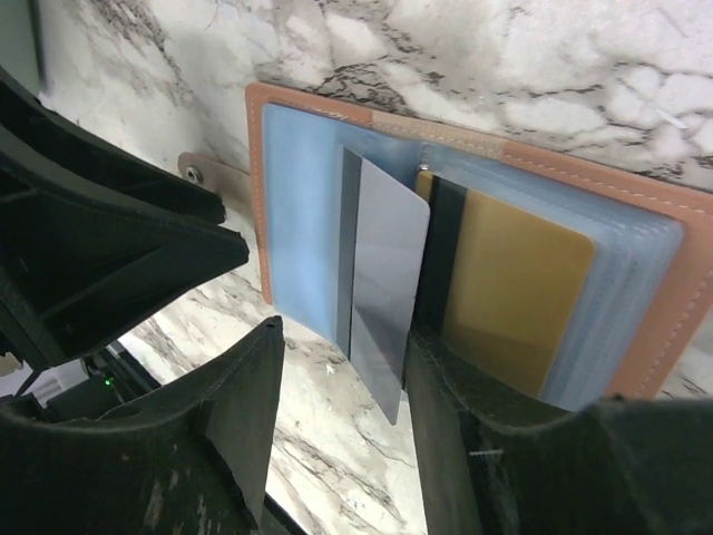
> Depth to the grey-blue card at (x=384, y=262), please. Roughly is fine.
6 inches
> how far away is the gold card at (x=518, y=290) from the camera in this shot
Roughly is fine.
4 inches
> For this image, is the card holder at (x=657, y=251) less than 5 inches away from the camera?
yes
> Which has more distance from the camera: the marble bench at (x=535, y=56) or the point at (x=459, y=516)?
the marble bench at (x=535, y=56)
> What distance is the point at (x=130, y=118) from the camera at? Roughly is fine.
10 inches
